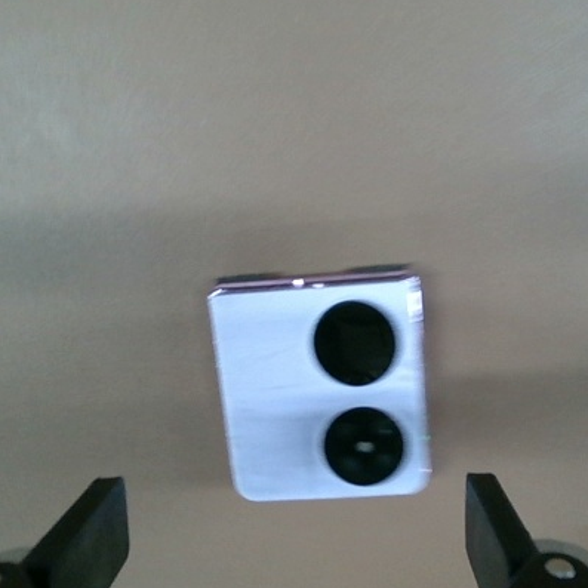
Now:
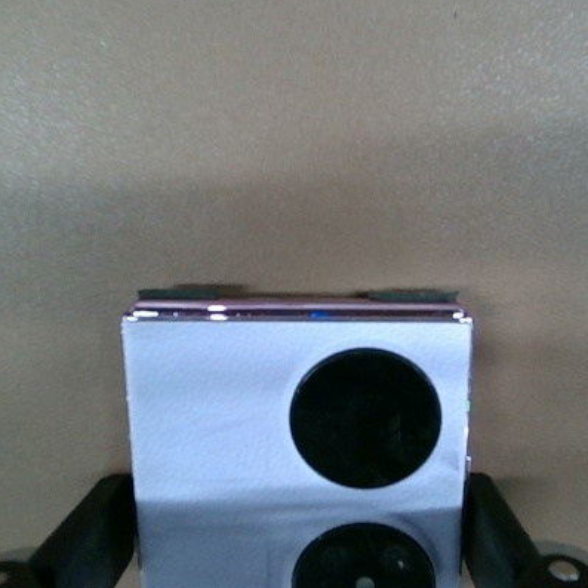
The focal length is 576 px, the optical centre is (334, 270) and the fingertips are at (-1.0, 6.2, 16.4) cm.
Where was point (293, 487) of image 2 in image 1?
[316, 388]
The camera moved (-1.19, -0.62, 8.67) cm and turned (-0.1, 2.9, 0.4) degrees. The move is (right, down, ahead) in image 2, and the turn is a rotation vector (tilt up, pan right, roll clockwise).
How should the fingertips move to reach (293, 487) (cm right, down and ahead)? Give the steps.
In image 1: (316, 388)
Lens distortion: small
Corrected for the turn = (316, 388) rotated by (0.1, -2.9, -0.4) degrees = (288, 388)
Parallax in y = 388 - 487 = -99 px
Pixels from centre = 388 - 270 = 118 px
Depth = (focal length * move down - pixels from centre * move ahead) / parallax = (576 * (-0.62) - 118 * 8.67) / (-99) = (-357.12 - 1023.06) / (-99) = -1380.18 / (-99) = 13.9 cm
Right of the camera = (x - centre x) * depth / focal length = (293 - 334) * 13.9 / 576 = -1.0 cm
Down from the camera = (y - centre y) * depth / focal length = (487 - 270) * 13.9 / 576 = 5.2 cm
From the fingertips = (right, down, depth) - fingertips = (-1.0, 5.2, 13.9) - (-1.0, 6.2, 16.4) = (0.0, -1.0, -2.5) cm
Between the fingers? maybe
